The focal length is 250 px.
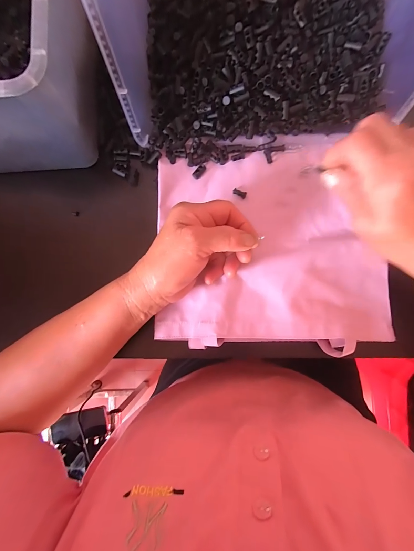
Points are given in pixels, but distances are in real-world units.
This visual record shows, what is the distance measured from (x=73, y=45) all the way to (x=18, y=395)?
33.4cm

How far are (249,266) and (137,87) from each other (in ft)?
0.754

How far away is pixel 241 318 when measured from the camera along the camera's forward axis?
0.875ft

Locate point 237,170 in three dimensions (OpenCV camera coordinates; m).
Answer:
(0.037, -0.128, 0.306)

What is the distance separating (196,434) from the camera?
0.769 ft

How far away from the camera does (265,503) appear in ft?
0.602

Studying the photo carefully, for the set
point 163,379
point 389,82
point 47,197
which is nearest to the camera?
point 389,82

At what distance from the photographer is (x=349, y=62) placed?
276mm

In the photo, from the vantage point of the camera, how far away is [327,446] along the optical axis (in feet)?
0.691

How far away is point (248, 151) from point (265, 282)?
16.3 cm

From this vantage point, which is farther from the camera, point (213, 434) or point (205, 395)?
point (205, 395)

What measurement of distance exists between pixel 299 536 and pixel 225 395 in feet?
0.473

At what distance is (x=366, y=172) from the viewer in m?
0.188

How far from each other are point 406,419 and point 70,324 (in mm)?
661

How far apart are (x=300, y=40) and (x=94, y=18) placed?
22.5 centimetres

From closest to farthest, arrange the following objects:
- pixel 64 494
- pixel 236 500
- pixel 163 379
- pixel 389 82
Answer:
pixel 236 500 < pixel 64 494 < pixel 389 82 < pixel 163 379

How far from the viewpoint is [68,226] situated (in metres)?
0.610

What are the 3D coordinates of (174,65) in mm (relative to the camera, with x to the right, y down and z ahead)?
(-37, -243, 291)

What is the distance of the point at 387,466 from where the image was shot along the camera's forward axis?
19.5 centimetres

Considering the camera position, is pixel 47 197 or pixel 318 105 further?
pixel 47 197

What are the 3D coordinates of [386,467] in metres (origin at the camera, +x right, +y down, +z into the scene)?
(0.138, 0.148, 0.194)

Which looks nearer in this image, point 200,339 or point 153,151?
point 200,339

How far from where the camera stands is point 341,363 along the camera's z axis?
422 mm
